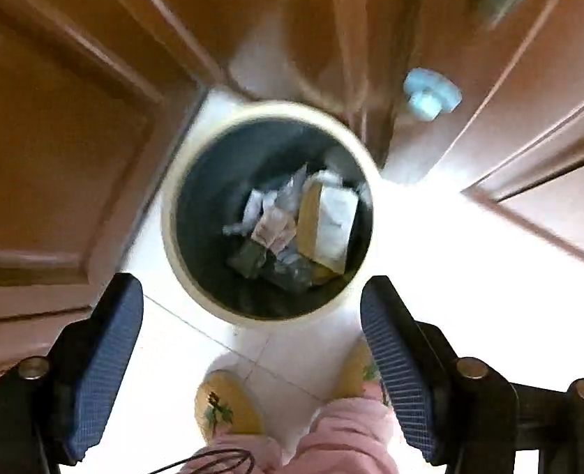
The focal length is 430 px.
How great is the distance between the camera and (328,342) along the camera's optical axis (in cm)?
64.9

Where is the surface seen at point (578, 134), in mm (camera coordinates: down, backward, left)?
(-72, -286, -232)

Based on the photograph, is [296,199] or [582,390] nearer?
[582,390]

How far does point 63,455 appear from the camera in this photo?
61mm

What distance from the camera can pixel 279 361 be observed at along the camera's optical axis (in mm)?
661

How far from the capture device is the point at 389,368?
3.83 inches

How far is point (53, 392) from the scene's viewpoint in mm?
68

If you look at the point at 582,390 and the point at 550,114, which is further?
the point at 550,114

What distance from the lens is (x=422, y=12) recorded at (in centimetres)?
22.5

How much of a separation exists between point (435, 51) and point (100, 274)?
0.574 metres

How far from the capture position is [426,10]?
0.221 metres

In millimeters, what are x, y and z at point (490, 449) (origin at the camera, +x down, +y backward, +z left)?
(34, -58, -32)

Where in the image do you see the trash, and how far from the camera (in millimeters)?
(287, 224), 570 millimeters

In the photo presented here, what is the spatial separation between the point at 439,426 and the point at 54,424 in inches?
2.66

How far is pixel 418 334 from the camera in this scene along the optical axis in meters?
0.092

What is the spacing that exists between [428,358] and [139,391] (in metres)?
0.718

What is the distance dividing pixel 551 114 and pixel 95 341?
31.9 centimetres
